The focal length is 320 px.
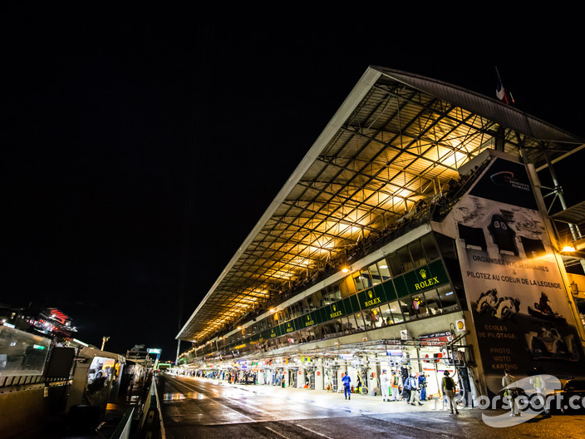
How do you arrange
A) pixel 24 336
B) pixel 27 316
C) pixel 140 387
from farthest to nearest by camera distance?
1. pixel 27 316
2. pixel 140 387
3. pixel 24 336

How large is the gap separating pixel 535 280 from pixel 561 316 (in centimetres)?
237

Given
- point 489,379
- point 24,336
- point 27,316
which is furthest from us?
point 27,316

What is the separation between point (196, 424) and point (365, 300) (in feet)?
60.8

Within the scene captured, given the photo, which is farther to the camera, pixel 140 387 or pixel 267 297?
pixel 267 297

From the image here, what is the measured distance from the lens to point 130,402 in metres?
19.2

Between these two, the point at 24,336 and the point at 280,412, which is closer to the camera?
the point at 24,336

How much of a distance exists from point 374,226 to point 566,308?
1721 cm

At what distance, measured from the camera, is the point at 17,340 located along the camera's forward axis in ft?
26.2

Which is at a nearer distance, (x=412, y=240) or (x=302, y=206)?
(x=412, y=240)

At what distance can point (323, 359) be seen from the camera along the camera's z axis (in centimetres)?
2859

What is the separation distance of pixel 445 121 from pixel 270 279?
112 ft

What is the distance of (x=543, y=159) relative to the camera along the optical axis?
24416mm

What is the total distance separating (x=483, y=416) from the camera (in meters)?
12.2

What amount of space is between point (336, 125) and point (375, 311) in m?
15.3

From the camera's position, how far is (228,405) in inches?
628

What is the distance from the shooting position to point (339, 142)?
21.8 meters

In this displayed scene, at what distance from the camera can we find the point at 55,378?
10934 millimetres

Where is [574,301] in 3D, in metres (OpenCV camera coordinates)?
(17.74, 5.15, 19.54)

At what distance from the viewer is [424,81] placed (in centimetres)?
1780

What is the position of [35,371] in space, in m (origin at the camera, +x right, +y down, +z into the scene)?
(-7.48, 4.42, 9.32)

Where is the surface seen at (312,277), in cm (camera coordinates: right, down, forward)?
(229, 641, 3496)

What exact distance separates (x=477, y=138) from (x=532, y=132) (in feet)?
11.0
